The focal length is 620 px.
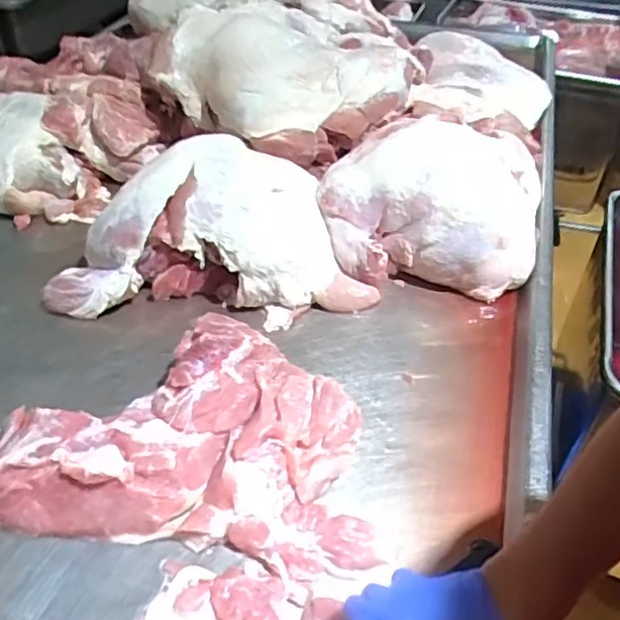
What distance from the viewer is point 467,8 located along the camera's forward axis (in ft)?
7.744

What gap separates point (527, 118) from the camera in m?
1.305

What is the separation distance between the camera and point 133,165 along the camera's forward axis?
105.3 cm

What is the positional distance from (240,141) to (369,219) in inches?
9.20

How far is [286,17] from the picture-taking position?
111.8 cm

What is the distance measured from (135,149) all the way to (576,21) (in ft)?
6.877

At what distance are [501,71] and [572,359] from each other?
0.883m

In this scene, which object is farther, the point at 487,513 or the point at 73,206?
the point at 73,206

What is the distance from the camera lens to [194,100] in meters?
1.037

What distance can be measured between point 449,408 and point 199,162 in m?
0.474

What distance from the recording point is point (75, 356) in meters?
0.767

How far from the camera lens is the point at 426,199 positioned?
844 mm

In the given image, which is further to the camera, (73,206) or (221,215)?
(73,206)

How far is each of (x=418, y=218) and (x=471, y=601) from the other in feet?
1.759

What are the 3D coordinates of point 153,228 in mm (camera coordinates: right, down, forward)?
(-209, -109, 825)

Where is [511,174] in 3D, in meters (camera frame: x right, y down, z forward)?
(0.304, -0.205, 0.929)

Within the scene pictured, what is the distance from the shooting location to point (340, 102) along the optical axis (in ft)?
3.118

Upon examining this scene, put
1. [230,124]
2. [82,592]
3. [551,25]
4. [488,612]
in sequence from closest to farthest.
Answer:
[488,612] → [82,592] → [230,124] → [551,25]

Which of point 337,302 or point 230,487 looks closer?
point 230,487

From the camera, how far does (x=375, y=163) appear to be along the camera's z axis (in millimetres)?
880

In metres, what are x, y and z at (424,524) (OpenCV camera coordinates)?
(0.116, 0.216, 0.621)

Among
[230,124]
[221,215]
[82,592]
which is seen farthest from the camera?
[230,124]

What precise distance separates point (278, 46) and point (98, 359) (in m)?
0.582
